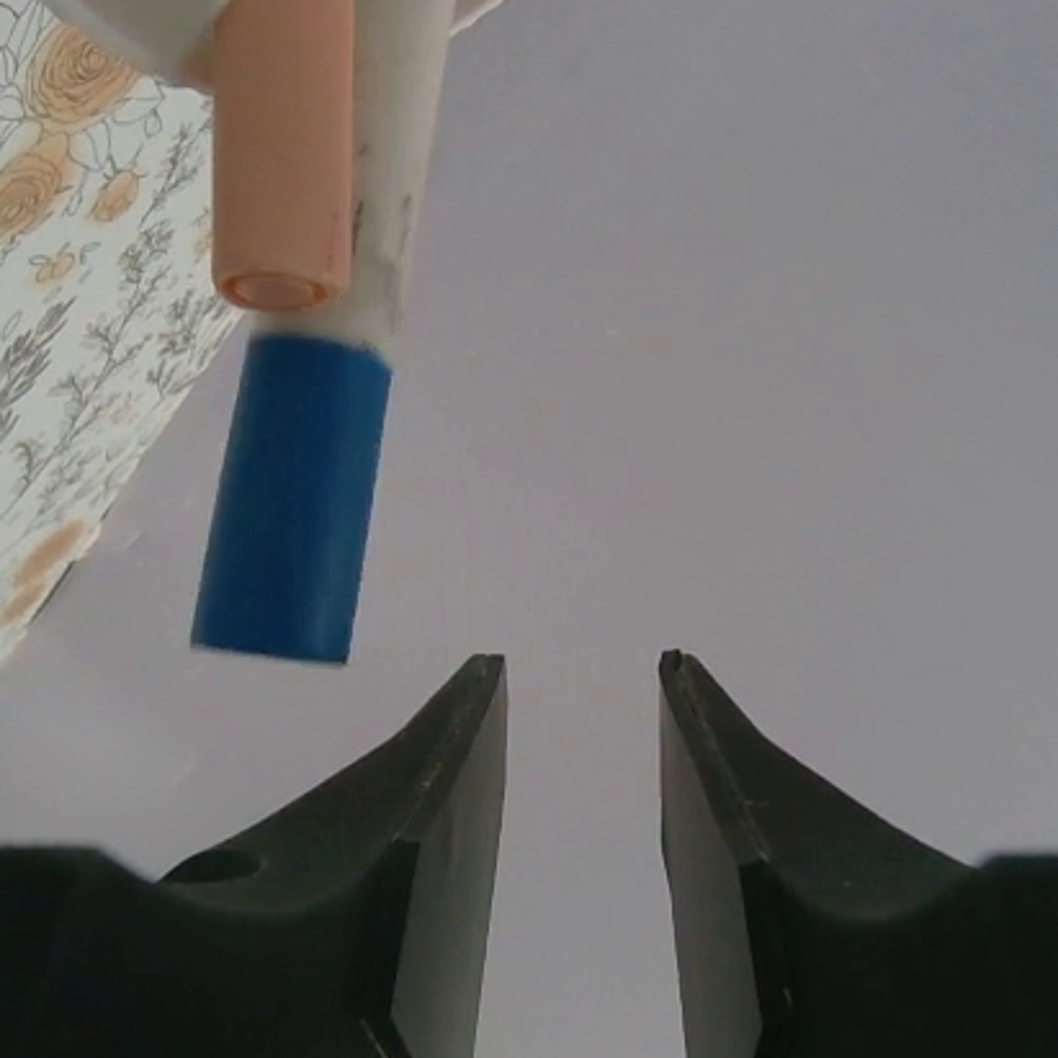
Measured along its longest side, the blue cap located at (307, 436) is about 3 centimetres.
